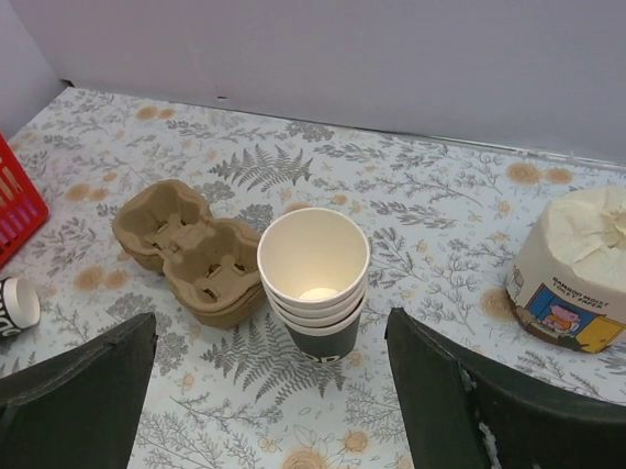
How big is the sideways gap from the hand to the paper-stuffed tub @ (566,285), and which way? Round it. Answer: 24 cm right
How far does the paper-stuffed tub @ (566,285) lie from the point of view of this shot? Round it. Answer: 35 cm
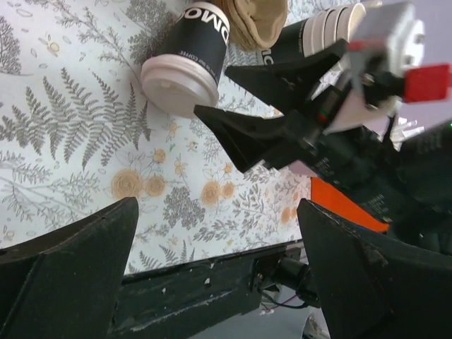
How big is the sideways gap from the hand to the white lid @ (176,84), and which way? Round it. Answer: 4 cm left
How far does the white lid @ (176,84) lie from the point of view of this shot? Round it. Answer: 28 cm
